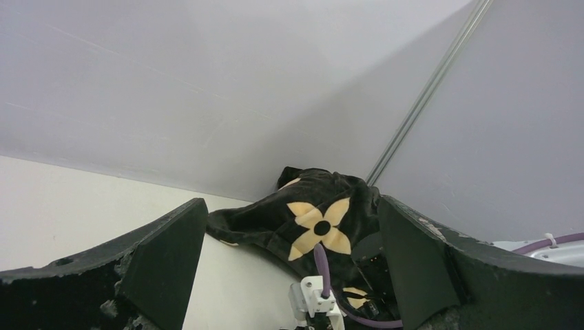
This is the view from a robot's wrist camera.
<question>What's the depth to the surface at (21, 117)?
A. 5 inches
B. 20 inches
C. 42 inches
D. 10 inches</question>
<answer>B. 20 inches</answer>
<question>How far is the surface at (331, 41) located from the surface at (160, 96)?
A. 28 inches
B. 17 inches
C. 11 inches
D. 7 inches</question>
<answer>B. 17 inches</answer>
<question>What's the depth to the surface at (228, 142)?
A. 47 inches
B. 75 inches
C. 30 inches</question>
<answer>C. 30 inches</answer>
